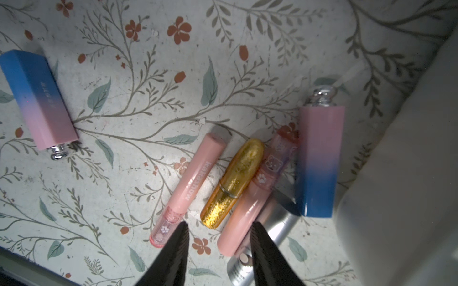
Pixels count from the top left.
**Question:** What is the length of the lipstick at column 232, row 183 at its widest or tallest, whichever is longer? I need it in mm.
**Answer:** 77 millimetres.

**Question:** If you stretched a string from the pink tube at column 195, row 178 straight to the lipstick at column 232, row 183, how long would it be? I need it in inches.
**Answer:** 1.1 inches.

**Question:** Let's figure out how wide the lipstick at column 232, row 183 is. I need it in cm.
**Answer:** 1.8 centimetres.

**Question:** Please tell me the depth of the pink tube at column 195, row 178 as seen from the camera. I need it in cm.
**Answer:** 12.4 centimetres.

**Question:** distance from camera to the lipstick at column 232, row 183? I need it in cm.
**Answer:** 11.8 centimetres.

